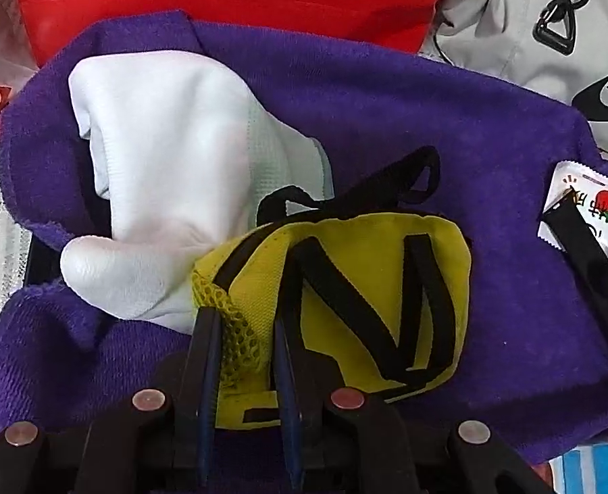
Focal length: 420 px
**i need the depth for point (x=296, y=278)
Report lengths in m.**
Roughly 0.127 m.

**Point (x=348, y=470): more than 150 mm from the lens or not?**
No

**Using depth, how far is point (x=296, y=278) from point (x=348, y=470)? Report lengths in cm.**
Estimated: 6.7 cm.

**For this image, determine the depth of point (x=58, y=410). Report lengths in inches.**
Close to 4.4 in.

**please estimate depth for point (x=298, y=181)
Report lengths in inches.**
6.3 in or so.

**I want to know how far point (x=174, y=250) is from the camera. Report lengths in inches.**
It's roughly 4.7 in from the lens.

